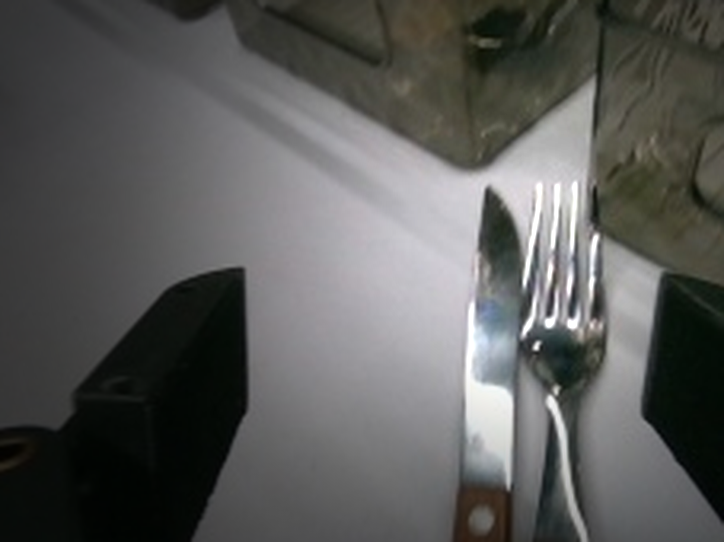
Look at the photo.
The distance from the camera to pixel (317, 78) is 0.286 m.
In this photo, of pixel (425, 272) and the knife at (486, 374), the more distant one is pixel (425, 272).
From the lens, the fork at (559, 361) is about 0.191 m away.
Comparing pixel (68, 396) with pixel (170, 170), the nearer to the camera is pixel (68, 396).
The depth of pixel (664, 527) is 0.162 m.
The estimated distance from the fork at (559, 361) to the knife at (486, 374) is 0.021 m.
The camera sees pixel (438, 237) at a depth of 0.230 m.
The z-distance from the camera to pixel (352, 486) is 0.182 m.
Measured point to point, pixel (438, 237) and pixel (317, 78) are 0.099 m apart.
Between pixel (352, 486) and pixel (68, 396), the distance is 0.097 m.
